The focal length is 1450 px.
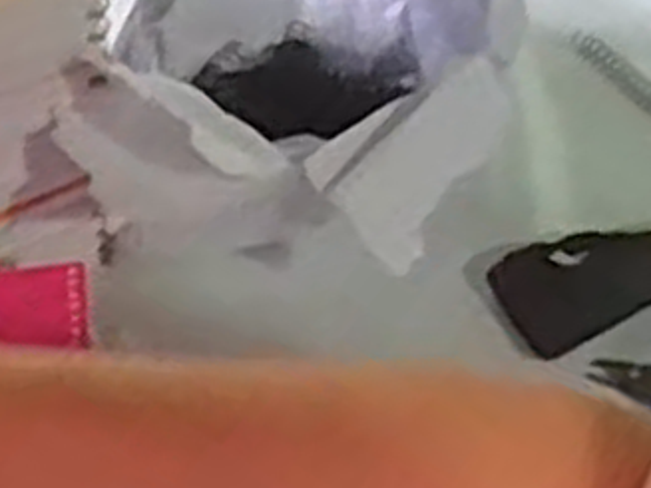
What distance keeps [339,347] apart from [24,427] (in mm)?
339

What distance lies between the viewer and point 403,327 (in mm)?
650

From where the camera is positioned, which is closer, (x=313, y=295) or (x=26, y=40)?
(x=26, y=40)

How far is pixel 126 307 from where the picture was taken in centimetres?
64.2

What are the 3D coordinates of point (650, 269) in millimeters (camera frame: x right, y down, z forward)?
(146, 11, 651)

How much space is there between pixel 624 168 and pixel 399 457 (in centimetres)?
38.8

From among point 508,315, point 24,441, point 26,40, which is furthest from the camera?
point 508,315

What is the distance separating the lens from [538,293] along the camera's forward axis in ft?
2.107

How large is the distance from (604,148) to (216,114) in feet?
0.724

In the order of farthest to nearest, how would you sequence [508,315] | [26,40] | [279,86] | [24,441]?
[279,86] > [508,315] > [26,40] > [24,441]

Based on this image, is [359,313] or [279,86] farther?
[279,86]

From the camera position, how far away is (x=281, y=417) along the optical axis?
0.346 meters

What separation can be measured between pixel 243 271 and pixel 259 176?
0.088 meters

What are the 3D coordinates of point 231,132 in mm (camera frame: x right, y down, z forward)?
(-37, -44, 582)

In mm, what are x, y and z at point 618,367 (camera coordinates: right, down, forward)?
(126, 53, 619)

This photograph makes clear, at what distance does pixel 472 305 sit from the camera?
0.646m

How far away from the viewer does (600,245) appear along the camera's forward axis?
66.0cm

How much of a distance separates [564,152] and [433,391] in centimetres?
36.4

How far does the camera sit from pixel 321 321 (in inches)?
25.57

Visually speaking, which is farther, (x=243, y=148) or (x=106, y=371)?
(x=243, y=148)

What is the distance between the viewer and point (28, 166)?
0.598 m

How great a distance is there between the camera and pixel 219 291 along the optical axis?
2.151ft

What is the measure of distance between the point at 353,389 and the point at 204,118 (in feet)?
0.799
